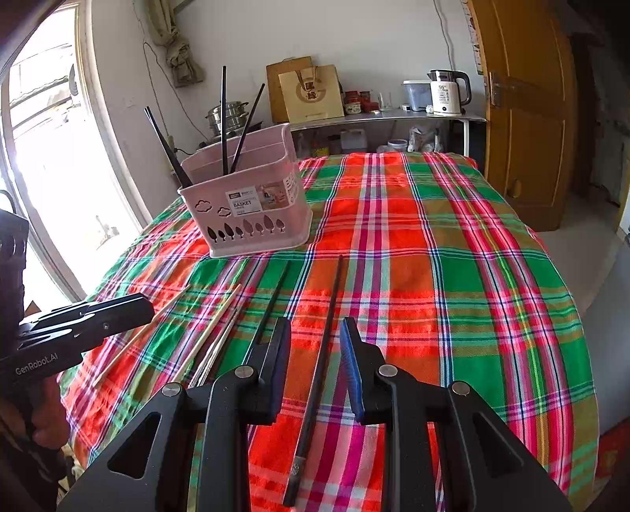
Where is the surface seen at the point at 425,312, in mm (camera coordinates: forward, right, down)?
(185, 93, 40)

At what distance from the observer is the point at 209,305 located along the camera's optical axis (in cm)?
24.7

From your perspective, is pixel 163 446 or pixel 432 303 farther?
pixel 432 303

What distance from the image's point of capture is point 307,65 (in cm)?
111.6

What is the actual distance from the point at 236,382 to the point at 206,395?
1.3cm

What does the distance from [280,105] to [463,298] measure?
1579 mm

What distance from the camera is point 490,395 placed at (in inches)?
4.58

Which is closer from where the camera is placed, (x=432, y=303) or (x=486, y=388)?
(x=486, y=388)

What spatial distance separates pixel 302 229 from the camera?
30.2cm

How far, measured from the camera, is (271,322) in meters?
0.214

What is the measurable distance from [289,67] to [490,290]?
1614mm

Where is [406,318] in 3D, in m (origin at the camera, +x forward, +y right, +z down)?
(0.187, 0.077, 0.044)

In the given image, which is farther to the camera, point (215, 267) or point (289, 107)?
point (289, 107)

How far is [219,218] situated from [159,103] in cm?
153.1

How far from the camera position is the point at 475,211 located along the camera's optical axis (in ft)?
0.901

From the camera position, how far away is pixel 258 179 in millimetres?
244

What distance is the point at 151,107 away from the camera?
1.021 metres

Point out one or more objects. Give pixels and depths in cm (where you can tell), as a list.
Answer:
- plaid tablecloth [453,276]: 20.3 cm
- white kettle [447,93]: 76.2 cm
- bright window [47,158]
- counter [394,114]: 99.6 cm
- pink utensil basket [252,213]: 27.4 cm
- black chopstick [321,362]: 17.4 cm
